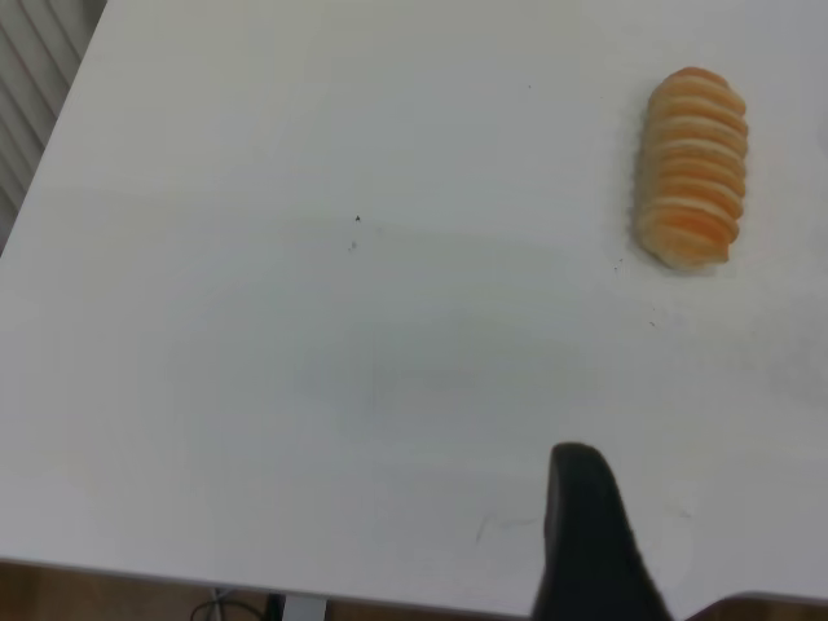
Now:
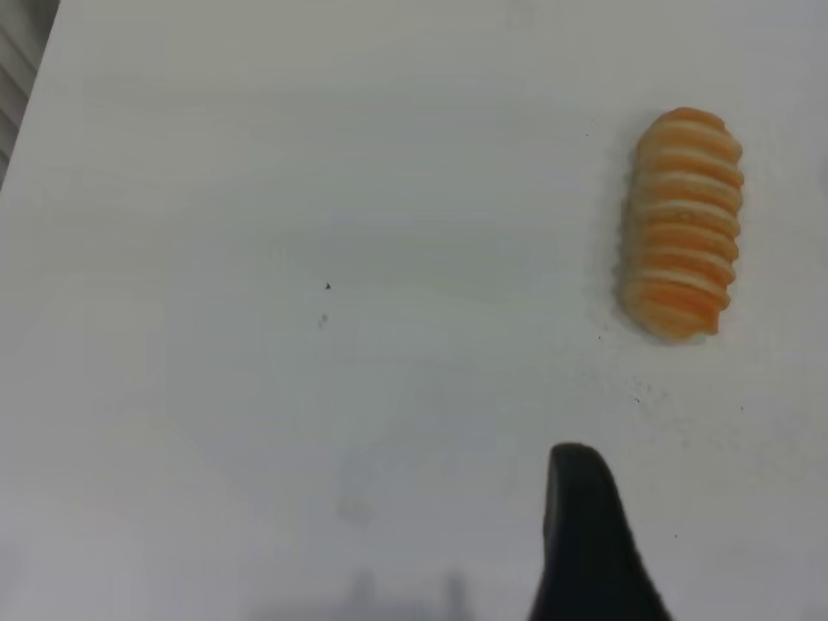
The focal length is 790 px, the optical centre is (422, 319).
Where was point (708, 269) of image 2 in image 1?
[718, 198]
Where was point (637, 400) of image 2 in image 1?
[652, 323]
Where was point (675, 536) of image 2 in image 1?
[693, 444]
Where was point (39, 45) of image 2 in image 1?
[88, 38]
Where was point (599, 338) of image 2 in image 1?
[615, 268]
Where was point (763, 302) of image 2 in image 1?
[771, 240]
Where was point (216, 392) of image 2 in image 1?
[250, 308]
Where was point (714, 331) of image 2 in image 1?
[725, 259]
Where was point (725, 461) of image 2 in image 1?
[739, 378]
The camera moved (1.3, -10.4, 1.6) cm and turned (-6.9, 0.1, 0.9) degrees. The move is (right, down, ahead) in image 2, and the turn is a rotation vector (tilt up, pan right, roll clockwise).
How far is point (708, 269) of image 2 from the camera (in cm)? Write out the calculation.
In image 1: (718, 198)
Lens distortion: small
Without the rotation = (718, 198) rotated by (6.9, -0.1, -0.9) degrees = (722, 94)
Parallax in y = 94 - 269 = -175 px
Pixels from centre = 94 - 319 = -225 px
Depth = (focal length * move down - pixels from centre * move ahead) / parallax = (790 * (-10.4) - (-225) * 1.6) / (-175) = (-8216 - (-360)) / (-175) = -7856 / (-175) = 44.9 cm
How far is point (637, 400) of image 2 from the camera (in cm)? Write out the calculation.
In image 1: (652, 323)
Lens distortion: small
Without the rotation = (652, 323) rotated by (6.9, -0.1, -0.9) degrees = (651, 224)
Parallax in y = 224 - 400 = -176 px
Pixels from centre = 224 - 319 = -95 px
Depth = (focal length * move down - pixels from centre * move ahead) / parallax = (790 * (-10.4) - (-95) * 1.6) / (-176) = (-8216 - (-152)) / (-176) = -8064 / (-176) = 45.8 cm
